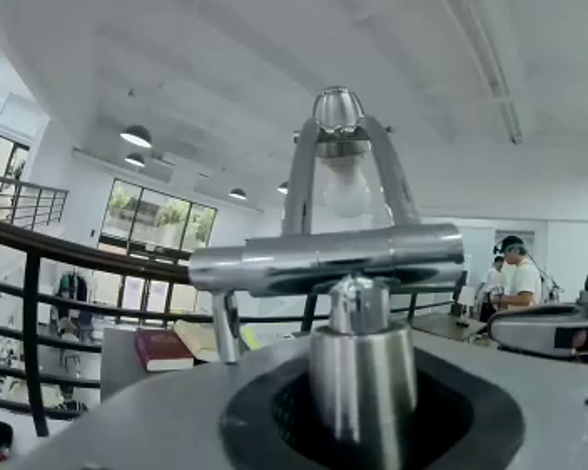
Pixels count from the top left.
The point at column 488, row 35 and the point at column 159, row 89 differ in depth, and the closer of them is the point at column 488, row 35.
The point at column 152, row 117 has a depth from the camera of 18.3 feet.
From the lens, the point at column 535, row 94 is about 6.2 feet away.
The image puts the point at column 134, row 174 at a depth of 22.6 feet.
The distance between the lens and the point at column 146, row 69 is 13.1 feet.
